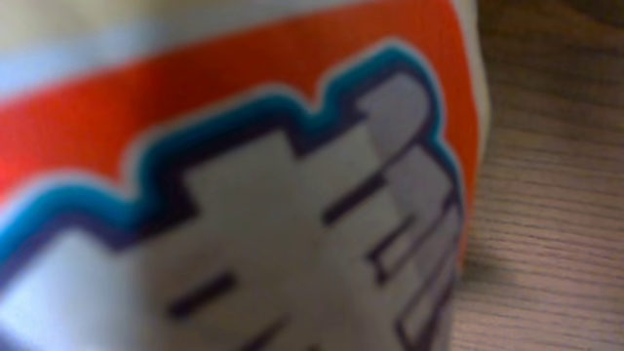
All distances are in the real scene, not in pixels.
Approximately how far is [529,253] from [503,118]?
0.052 meters

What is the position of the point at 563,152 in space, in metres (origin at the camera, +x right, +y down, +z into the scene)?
(0.078, -0.007, 0.096)

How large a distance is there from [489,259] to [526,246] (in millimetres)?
13

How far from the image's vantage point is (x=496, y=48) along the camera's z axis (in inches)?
3.38

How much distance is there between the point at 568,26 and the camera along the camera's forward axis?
0.273ft

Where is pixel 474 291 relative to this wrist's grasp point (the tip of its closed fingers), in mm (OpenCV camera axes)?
(63, 9, 24)

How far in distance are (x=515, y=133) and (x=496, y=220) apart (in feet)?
0.100

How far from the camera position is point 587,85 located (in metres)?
0.089

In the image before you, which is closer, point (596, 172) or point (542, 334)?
point (596, 172)

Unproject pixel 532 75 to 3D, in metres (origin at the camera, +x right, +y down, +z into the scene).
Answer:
(0.063, -0.028, 0.088)

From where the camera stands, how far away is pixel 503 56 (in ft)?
0.284

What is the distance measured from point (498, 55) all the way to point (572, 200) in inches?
2.20

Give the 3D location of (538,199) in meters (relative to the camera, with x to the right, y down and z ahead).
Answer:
(0.075, 0.008, 0.103)

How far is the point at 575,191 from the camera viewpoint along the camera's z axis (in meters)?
0.101

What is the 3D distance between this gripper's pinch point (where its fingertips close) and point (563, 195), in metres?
0.088

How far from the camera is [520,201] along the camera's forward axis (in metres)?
0.103

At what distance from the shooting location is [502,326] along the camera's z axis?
125 millimetres

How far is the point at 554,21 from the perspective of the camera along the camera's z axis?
0.083 m

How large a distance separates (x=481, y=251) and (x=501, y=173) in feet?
0.098

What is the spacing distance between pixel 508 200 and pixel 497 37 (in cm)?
5.1

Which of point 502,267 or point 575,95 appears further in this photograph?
point 502,267

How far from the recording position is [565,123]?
0.093m

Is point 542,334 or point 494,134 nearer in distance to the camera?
point 494,134

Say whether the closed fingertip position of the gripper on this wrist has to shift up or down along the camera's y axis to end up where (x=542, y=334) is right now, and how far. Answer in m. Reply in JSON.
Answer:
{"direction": "down", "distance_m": 0.030}
